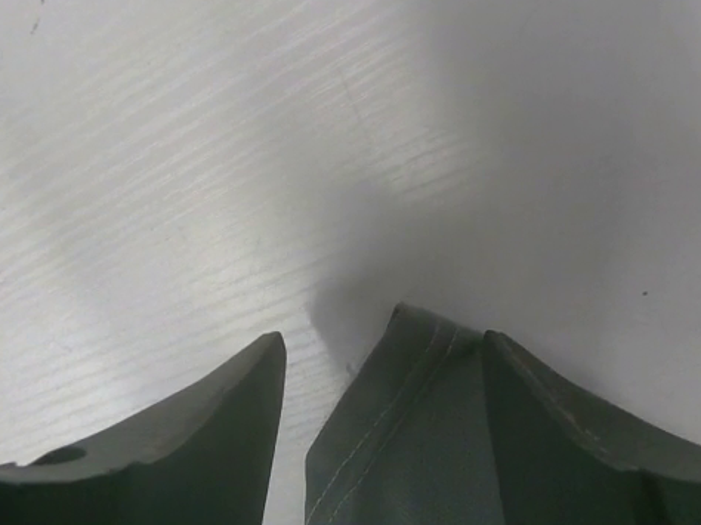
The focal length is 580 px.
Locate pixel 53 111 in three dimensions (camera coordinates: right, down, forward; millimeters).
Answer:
(-84, -43, 170)

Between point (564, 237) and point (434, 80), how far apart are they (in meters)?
0.05

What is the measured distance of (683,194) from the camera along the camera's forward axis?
139mm

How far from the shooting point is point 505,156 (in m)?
0.15

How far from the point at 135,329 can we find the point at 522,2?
0.458ft

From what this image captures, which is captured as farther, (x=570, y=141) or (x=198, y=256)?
(x=198, y=256)

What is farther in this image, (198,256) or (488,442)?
(198,256)

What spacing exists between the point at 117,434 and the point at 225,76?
10.4 centimetres

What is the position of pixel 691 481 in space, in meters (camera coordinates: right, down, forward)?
(0.034, 0.022, 0.054)

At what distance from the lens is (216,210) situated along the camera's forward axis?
0.17 meters

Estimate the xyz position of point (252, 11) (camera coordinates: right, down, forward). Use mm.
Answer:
(-25, -65, 154)

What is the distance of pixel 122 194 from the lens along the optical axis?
0.17m

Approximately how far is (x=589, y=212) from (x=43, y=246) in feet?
0.51

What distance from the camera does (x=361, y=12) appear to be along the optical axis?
0.15 meters

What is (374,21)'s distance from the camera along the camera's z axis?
14.8 cm

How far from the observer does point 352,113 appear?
6.02 inches

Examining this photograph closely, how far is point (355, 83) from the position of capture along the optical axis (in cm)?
15.2

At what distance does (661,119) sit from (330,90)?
0.08 meters

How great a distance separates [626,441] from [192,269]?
0.13 m

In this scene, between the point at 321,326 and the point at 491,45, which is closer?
the point at 491,45

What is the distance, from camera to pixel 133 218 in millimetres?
170
